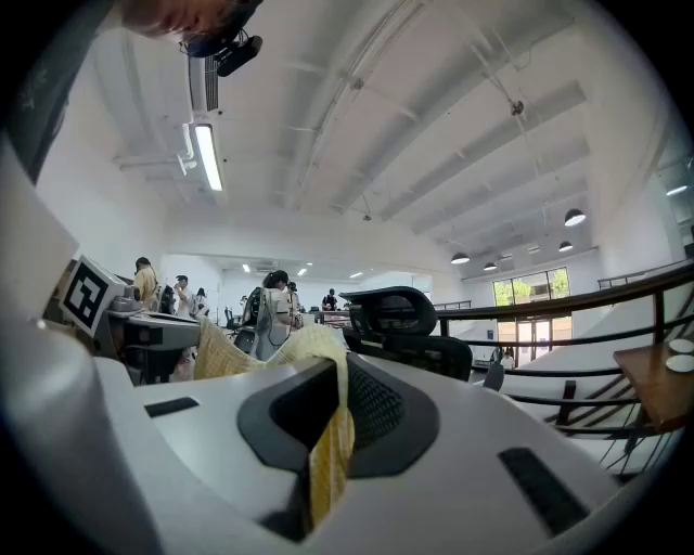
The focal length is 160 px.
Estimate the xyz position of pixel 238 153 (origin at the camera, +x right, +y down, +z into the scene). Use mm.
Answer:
(-1873, -2099, 2134)

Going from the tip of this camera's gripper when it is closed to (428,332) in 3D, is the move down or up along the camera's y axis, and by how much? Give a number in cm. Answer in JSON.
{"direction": "down", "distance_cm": 10.7}

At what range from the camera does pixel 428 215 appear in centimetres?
488.6

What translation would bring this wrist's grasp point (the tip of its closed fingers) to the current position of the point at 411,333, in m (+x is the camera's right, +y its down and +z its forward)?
(0.193, 0.115, 0.327)

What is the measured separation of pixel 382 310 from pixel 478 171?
4551mm

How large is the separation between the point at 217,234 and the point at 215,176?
1897 millimetres

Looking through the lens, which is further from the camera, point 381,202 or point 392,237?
point 392,237

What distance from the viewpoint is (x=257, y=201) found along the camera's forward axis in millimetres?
3551

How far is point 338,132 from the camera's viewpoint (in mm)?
2201

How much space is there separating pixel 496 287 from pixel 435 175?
696.1cm

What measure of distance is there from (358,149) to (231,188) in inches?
110.03

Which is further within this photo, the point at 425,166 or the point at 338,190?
the point at 338,190

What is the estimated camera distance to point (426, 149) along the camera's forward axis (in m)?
2.548

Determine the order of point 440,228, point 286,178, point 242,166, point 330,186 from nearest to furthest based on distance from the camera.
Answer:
point 242,166 → point 286,178 → point 330,186 → point 440,228

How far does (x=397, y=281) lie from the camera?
701.3cm

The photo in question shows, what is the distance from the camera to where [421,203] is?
4289 millimetres

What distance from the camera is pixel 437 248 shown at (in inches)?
249.46

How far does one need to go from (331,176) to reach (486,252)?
736.1 centimetres

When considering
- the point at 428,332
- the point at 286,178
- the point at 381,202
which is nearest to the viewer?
the point at 428,332

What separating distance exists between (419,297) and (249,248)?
4.155 m

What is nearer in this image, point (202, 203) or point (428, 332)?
point (428, 332)

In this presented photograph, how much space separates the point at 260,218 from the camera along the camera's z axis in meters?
3.706

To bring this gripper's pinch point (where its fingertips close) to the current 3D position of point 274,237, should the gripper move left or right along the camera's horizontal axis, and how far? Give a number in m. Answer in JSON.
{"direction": "left", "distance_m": 1.791}

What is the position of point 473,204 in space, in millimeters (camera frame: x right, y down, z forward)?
(3643, -2016, 3787)

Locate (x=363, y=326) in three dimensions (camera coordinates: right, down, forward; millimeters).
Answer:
(55, 165, 498)

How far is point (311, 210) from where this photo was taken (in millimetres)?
4237

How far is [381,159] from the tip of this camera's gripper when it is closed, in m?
3.613
